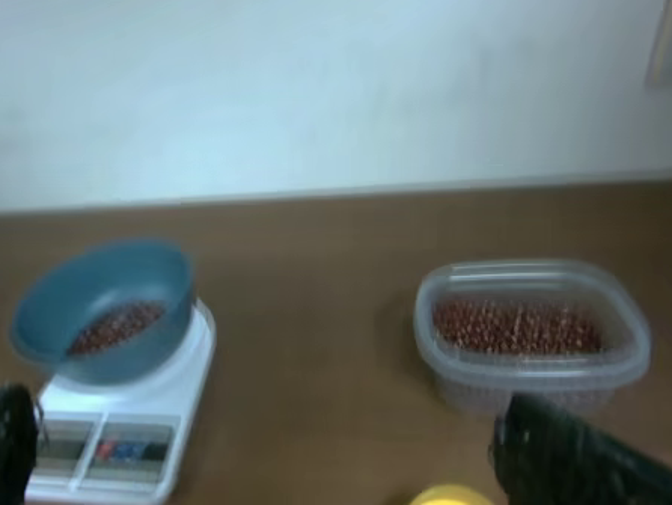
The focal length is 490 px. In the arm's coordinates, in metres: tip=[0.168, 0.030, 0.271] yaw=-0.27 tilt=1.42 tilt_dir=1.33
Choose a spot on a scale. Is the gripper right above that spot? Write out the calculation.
Scale: at (115, 427)
Spot straight below the gripper: below the image
Error right in the image ≈ -0.181 m
Error up in the image ≈ 0.196 m
Image right, in the arm's axes = (cos(yaw), sin(yaw)) = (cos(-0.27), sin(-0.27)) = (0.964, -0.267)
Image up, in the arm's axes = (-sin(yaw), cos(yaw)) = (0.267, 0.964)
Move = error right × image right + error up × image up = -0.181 × (0.964, -0.267) + 0.196 × (0.267, 0.964) = (-0.122, 0.237) m
New position = tip + move = (0.168, 0.030) + (-0.122, 0.237) = (0.046, 0.267) m
Length of the move = √((-0.122)² + 0.237²) = 0.267 m
Lined up (within 0.02 m)? 0.267 ≥ 0.02, so no
